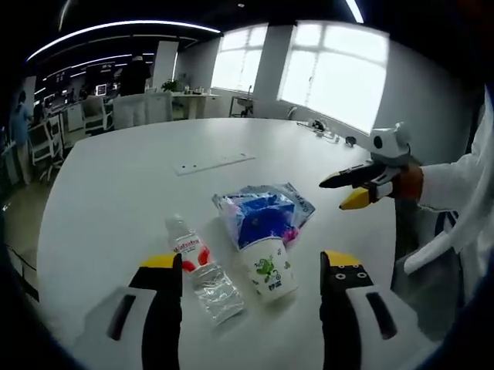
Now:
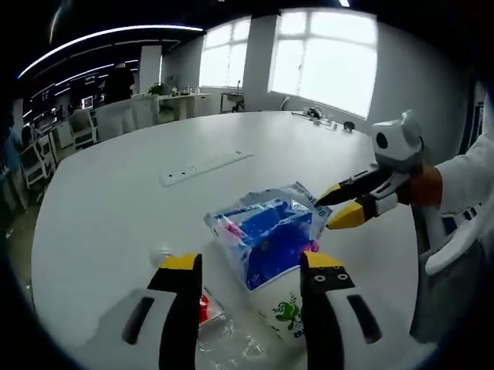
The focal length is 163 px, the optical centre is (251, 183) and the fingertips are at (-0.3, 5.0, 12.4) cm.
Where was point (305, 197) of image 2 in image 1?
[293, 195]
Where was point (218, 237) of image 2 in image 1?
[222, 211]
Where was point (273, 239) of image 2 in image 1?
[262, 217]
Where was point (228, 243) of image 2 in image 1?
[228, 215]
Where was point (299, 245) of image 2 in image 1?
[282, 228]
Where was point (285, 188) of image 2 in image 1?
[277, 186]
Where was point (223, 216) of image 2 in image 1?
[226, 197]
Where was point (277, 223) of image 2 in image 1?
[266, 206]
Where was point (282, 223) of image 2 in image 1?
[270, 208]
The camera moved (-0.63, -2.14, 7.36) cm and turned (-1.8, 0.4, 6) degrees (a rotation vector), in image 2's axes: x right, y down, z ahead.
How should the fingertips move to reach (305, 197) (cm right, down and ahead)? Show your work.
In image 1: (293, 195)
Lens distortion: small
Without the rotation = (293, 195) rotated by (1.8, -0.4, -6) degrees = (292, 185)
Disparity in x = 292 - 305 = -13 px
Pixels from centre = 292 - 251 = 41 px
Depth = (focal length × move right - pixels from centre × move ahead) / disparity = (163 × (-0.63) - 41 × 7.36) / (-13) = (-102.69 - 301.76) / (-13) = -404.45 / (-13) = 31.1 cm
Right of the camera ≈ 10.7 cm
Down from the camera ≈ 2.9 cm
From the fingertips = (right, down, depth) - fingertips = (10.7, 2.9, 31.1) - (-0.3, 5.0, 12.4) = (11.0, -2.1, 18.7) cm
Between the fingers? no
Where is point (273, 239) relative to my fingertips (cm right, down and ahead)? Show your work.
In image 1: (262, 217)
Lens distortion: small
Without the rotation = (262, 217) rotated by (1.8, -0.4, -6) degrees = (264, 210)
Disparity in y = 210 - 239 = -29 px
Pixels from centre = 210 - 183 = 27 px
Depth = (focal length × move down - pixels from centre × move ahead) / disparity = (163 × (-2.14) - 27 × 7.36) / (-29) = (-348.82 - 198.72) / (-29) = -547.54 / (-29) = 18.9 cm
Right of the camera ≈ 2.7 cm
Down from the camera ≈ 6.9 cm
From the fingertips = (right, down, depth) - fingertips = (2.7, 6.9, 18.9) - (-0.3, 5.0, 12.4) = (3.0, 1.9, 6.5) cm
Between the fingers? no
